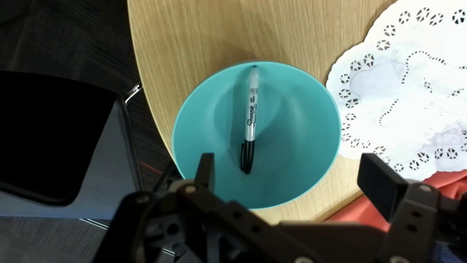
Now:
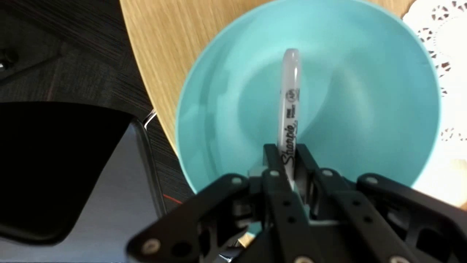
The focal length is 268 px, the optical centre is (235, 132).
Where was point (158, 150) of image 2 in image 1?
[130, 117]
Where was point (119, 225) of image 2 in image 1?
[98, 187]
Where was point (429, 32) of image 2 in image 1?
[349, 74]
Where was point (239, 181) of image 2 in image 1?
on the gripper
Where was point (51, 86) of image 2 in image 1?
[18, 43]
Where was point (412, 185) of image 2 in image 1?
[321, 177]
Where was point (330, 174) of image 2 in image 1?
on the gripper
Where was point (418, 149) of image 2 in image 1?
[327, 155]
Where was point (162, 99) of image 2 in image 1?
[157, 102]
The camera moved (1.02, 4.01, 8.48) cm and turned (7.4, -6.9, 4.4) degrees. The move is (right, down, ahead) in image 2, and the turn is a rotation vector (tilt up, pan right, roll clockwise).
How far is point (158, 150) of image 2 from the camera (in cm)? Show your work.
Match in image 1: (130, 117)
Lens distortion: small
With the camera's turn undone = (130, 117) rotated by (-7.4, 6.9, -4.4) degrees = (166, 158)
Parallax in x = 166 - 158 = 8 px, too small to triangulate
Depth ≈ 106.2 cm
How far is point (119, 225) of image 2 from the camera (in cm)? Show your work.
Match in image 1: (98, 187)
Lens distortion: small
With the camera's turn undone = (98, 187) rotated by (-7.4, 6.9, -4.4) degrees = (138, 230)
Parallax in x = 138 - 119 = 19 px
Pixels from centre = 138 - 235 = -97 px
Depth = (focal length × move right - pixels from centre × move ahead) / parallax = (268 × 1.02 - (-97) × 8.48) / 19 = (273.36 - (-822.56)) / 19 = 1095.92 / 19 = 57.7 cm
